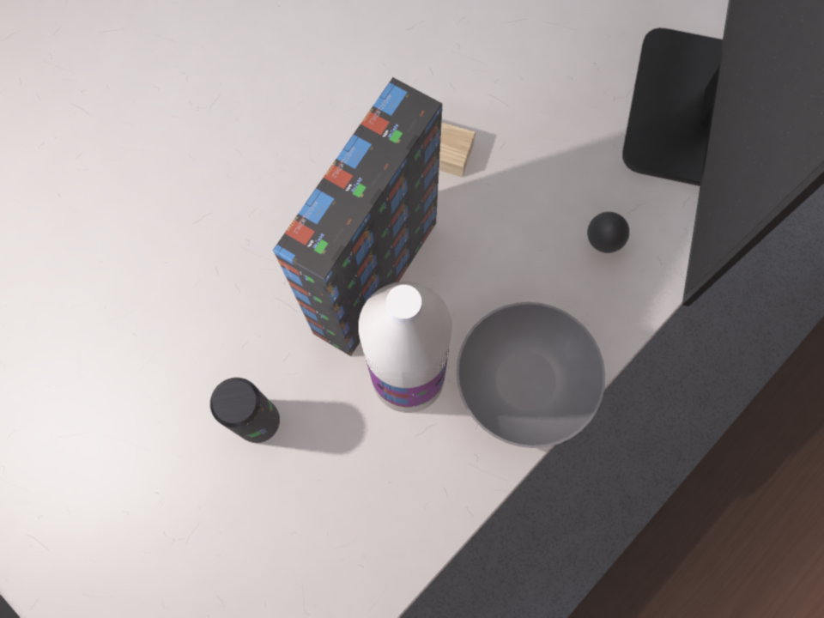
### From the surface at 549,460, how far is the ball seen at 608,232, in mm?
830

### Tell me the distance between the bottle seen at 406,344 and the monitor seen at 745,125. Give it in mm.
411

### The monitor seen at 745,125 and the ball seen at 608,232: how much farther off is the second one, in mm?
172

### Of the bottle seen at 406,344 and the surface at 621,456, which sits deeper in the scene?
surface at 621,456

### Which one is closer up, the can seen at 245,410 or the surface at 447,162?
can seen at 245,410

